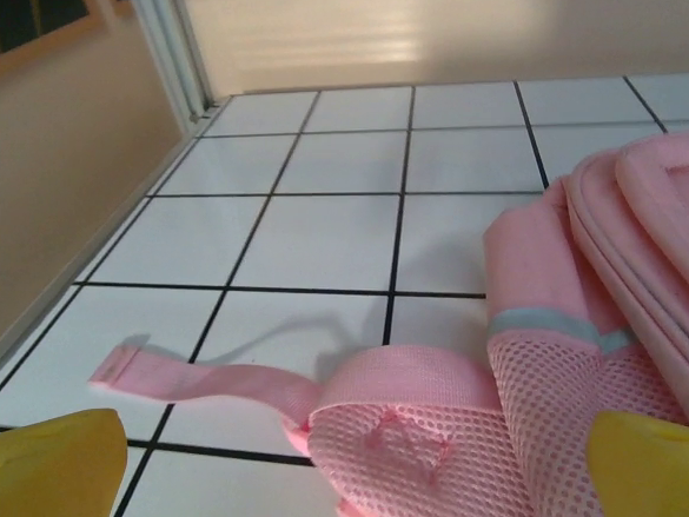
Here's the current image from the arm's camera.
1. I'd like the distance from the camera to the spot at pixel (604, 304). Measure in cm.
Approximately 19.1 centimetres.
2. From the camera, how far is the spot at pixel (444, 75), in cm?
Its depth is about 49.8 centimetres.
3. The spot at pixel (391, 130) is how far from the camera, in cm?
Close to 41.2 centimetres.
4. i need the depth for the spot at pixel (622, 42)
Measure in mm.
I'd estimate 451 millimetres.
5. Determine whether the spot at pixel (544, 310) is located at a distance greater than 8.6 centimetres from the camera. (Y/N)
Y
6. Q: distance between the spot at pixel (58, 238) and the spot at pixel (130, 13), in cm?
About 25.2 centimetres apart.
